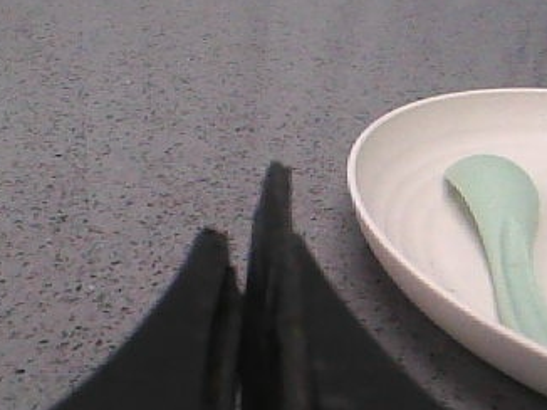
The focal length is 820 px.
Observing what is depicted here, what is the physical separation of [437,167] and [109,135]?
0.15 m

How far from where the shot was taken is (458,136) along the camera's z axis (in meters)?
0.38

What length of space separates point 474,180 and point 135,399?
11.02 inches

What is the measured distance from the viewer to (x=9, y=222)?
0.32 metres

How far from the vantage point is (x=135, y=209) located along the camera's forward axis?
1.091 feet

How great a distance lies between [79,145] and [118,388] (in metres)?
0.32

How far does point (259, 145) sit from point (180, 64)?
122mm

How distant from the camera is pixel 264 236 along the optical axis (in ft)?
0.39

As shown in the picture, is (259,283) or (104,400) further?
(259,283)

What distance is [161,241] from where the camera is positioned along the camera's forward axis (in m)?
0.31

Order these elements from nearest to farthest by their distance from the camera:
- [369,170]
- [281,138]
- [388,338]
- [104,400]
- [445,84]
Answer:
1. [104,400]
2. [388,338]
3. [369,170]
4. [281,138]
5. [445,84]

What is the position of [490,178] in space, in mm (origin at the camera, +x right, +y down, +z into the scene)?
(88, -11, 338)

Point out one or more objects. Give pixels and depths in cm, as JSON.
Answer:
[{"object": "sage-green spoon-like utensil", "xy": [505, 242], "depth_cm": 30.8}]

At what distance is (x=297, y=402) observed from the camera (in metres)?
0.08

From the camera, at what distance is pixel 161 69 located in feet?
1.58

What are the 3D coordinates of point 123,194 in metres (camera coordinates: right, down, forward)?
(-0.062, -0.005, 0.343)

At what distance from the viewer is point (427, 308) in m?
0.26
